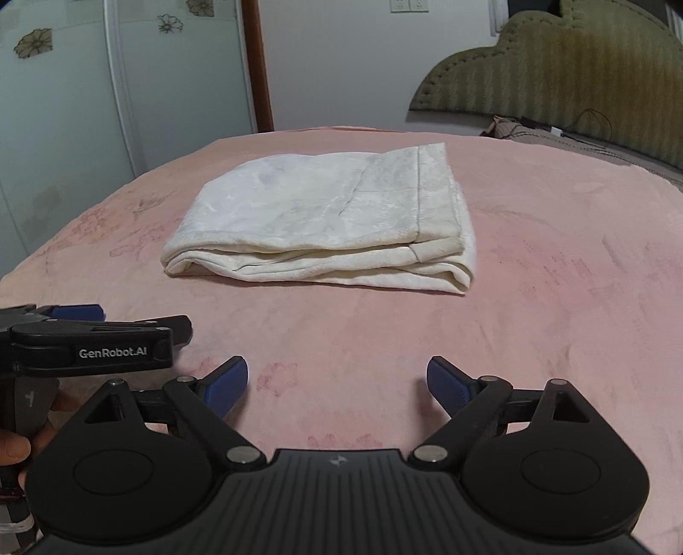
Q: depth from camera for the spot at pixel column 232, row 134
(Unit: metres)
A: 1.339 metres.
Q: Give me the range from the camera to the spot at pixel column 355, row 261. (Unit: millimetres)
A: 242 millimetres.
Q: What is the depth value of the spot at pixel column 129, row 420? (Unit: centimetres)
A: 6.4 centimetres.
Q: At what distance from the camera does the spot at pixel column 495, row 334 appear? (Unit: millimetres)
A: 196 millimetres.
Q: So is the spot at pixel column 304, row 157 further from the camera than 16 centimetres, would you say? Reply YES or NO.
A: YES.
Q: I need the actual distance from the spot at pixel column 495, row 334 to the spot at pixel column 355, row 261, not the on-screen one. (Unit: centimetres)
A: 11.5 centimetres.
